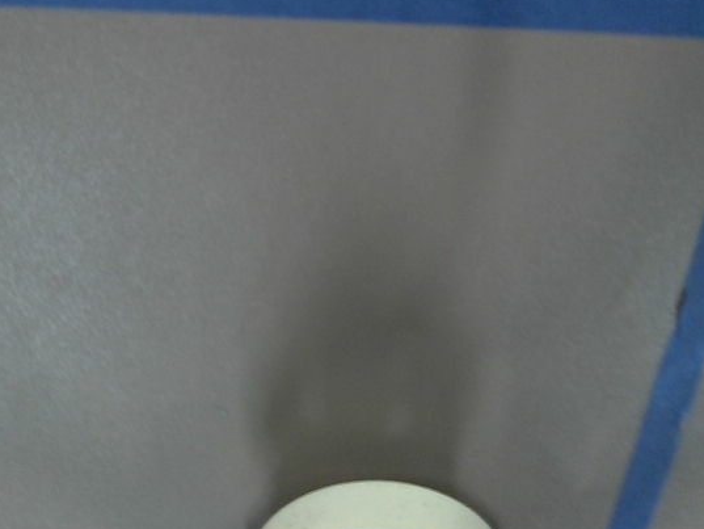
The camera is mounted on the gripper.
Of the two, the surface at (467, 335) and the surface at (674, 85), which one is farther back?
the surface at (467, 335)
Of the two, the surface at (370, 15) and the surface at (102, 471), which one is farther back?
the surface at (102, 471)
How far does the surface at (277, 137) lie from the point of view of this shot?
12.0 cm
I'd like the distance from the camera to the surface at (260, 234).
12.8 cm
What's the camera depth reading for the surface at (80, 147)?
12.0 cm
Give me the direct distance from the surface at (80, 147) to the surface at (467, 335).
9.2 cm
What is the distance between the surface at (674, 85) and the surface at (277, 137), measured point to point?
7.7 cm
